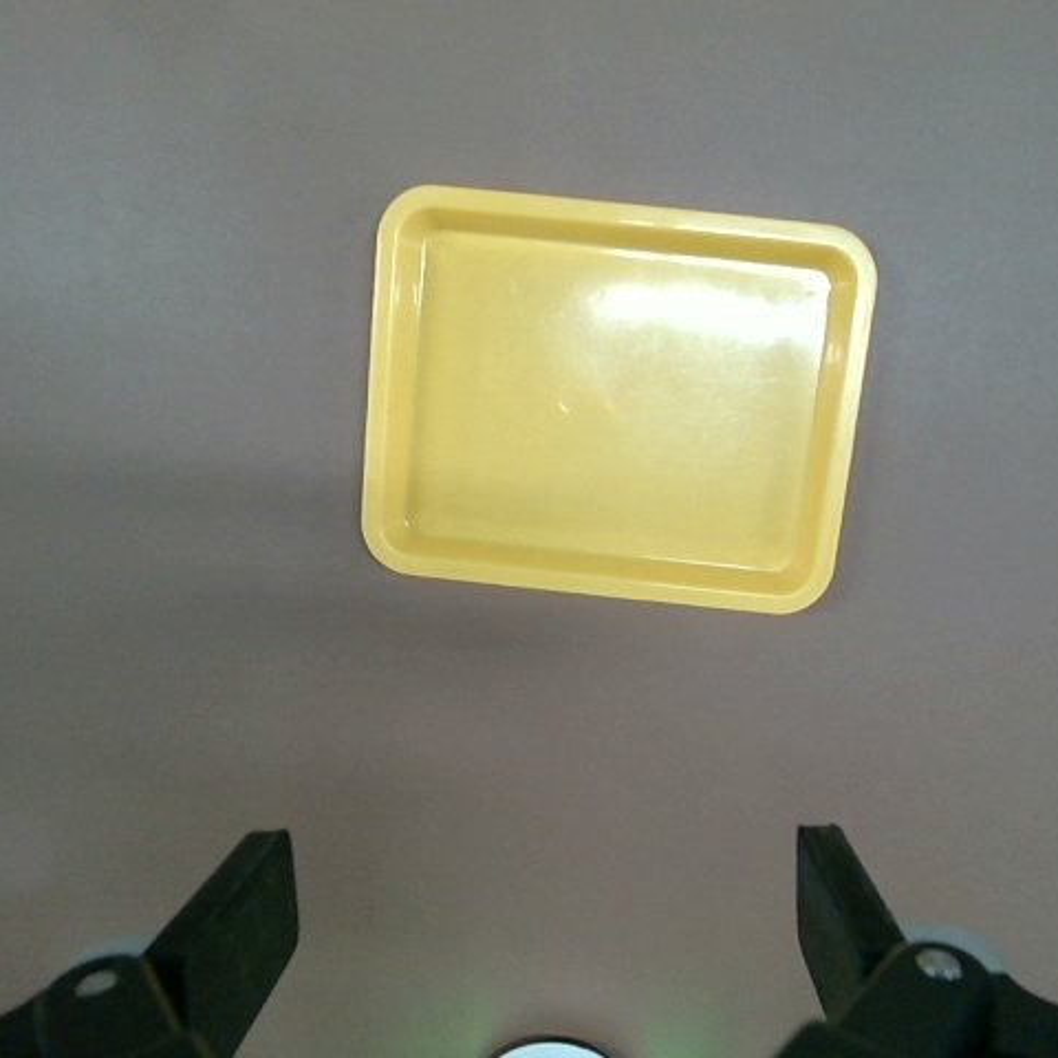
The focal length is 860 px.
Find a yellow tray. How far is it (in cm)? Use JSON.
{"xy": [613, 386], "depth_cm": 60.3}
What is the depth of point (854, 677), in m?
0.629
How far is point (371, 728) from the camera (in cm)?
65.2
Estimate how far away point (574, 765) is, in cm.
65.1
